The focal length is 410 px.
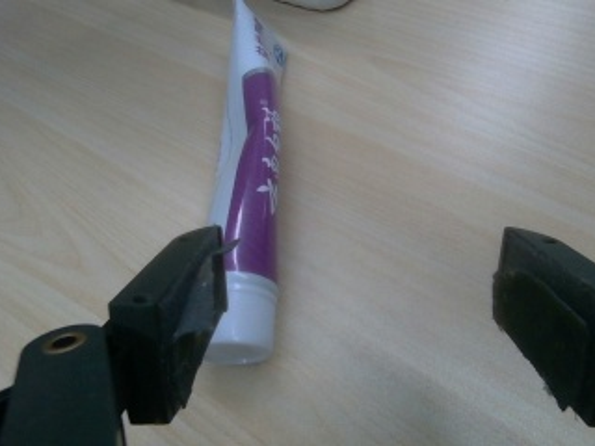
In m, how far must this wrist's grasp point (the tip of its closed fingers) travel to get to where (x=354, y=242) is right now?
0.062

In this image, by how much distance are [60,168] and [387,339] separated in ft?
0.596

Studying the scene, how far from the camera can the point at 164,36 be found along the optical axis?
0.278 meters

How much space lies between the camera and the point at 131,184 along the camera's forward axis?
7.98 inches

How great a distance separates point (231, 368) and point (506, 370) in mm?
98

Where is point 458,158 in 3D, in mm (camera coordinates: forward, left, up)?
(196, -80, 32)

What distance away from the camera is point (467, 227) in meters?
0.173

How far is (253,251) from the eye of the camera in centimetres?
14.0

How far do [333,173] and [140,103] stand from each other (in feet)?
0.407

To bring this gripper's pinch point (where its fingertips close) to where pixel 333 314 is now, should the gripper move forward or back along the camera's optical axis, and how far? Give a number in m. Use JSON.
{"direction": "forward", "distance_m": 0.044}

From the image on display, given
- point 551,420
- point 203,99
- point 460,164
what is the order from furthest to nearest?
point 203,99
point 460,164
point 551,420

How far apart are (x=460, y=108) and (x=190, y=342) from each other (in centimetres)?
19.7

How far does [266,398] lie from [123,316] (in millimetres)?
89

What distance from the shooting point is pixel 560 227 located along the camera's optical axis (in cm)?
16.9

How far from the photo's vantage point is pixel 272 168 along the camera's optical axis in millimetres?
160

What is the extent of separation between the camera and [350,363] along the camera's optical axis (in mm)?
145

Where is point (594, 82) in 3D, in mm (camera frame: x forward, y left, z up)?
(221, -171, 81)

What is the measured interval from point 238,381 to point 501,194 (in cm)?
14.0

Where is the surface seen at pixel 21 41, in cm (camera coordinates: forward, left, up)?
(28.6, 18.7, 12.4)

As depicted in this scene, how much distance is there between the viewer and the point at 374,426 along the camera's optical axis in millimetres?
132

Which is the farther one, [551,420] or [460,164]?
[460,164]

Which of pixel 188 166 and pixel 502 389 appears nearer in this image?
pixel 502 389

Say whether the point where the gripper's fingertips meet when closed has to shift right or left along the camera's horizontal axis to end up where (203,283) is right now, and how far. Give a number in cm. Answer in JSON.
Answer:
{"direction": "left", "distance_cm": 3.5}

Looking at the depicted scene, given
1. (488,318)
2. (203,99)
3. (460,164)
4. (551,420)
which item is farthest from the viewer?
(203,99)

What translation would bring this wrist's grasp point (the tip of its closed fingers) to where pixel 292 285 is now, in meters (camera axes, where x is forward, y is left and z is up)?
(0.053, 0.018, -0.019)

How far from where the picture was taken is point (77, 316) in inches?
6.46

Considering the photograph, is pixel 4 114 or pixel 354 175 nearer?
pixel 354 175
